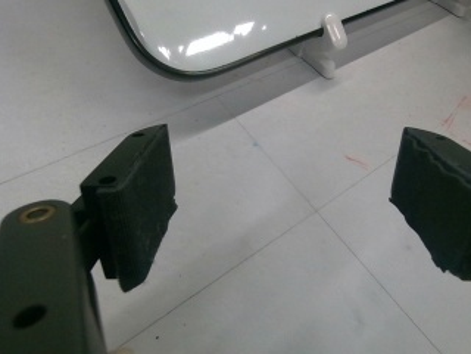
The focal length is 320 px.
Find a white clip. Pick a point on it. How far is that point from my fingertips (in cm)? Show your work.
Where the fingertips would meet: at (279, 163), depth: about 10.8 cm
White clip: at (315, 50), depth: about 20.9 cm
Forward = object depth - fingertip depth = 20.9 - 10.8 = 10.1 cm
Right of the fingertips: about 2.8 cm
Down from the fingertips: about -7.8 cm
Distance = sqrt(forward^2 + right^2 + down^2) = sqrt(10.1^2 + 2.8^2 + (-7.8)^2) = 13.1 cm
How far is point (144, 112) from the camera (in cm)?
18.1
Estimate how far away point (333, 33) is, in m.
0.19
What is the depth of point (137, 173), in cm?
7.9
